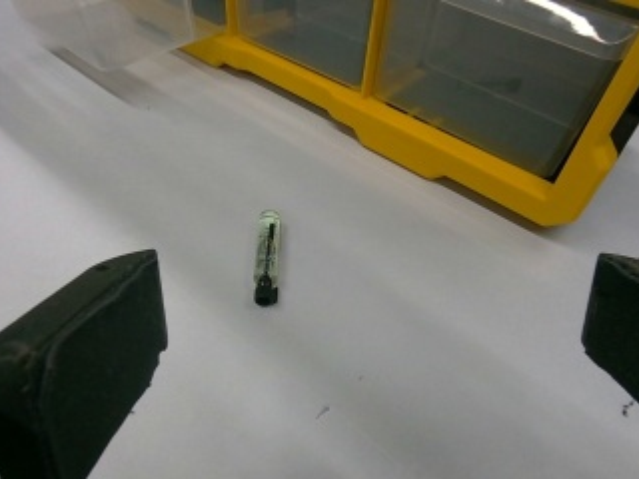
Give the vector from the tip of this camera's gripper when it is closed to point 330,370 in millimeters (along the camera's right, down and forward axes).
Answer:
(-9, 43, 52)

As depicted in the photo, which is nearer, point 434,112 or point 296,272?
point 296,272

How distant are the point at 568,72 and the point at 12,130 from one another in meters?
0.30

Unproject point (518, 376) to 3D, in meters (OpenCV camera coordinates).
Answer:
(0.078, 0.054, 0.167)

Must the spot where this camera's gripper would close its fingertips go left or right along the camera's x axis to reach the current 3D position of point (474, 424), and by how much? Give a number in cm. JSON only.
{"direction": "right", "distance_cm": 4.2}

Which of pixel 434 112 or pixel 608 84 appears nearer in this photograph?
pixel 608 84

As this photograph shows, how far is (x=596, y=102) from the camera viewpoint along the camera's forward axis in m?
0.18

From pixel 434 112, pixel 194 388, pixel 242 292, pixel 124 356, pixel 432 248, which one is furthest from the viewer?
pixel 434 112

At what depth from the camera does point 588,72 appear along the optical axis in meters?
0.18

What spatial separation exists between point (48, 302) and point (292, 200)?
16.8 centimetres

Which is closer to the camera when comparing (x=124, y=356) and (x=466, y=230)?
(x=124, y=356)

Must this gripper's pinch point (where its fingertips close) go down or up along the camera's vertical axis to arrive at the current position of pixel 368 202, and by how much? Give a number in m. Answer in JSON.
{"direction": "up", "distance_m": 0.026}

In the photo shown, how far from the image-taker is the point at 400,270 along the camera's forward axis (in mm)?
201

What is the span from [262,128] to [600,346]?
232 millimetres

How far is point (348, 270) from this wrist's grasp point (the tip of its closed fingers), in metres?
0.09

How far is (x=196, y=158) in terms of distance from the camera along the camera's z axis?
0.823 feet

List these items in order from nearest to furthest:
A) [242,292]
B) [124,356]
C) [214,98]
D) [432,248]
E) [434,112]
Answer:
[124,356] < [242,292] < [432,248] < [434,112] < [214,98]

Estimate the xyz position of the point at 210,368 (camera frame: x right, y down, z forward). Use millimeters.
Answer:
(-40, 48, 162)

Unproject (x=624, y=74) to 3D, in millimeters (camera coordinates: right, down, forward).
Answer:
(118, -64, 163)

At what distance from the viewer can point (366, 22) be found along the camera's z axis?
237 mm

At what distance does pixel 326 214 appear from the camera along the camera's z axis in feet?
0.74

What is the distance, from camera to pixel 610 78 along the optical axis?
17.2cm

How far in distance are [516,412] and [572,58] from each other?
5.77 inches

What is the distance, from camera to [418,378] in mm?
164

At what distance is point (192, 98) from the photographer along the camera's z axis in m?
0.30

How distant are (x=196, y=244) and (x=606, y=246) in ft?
0.68

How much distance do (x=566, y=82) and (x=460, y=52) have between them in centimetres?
5.2
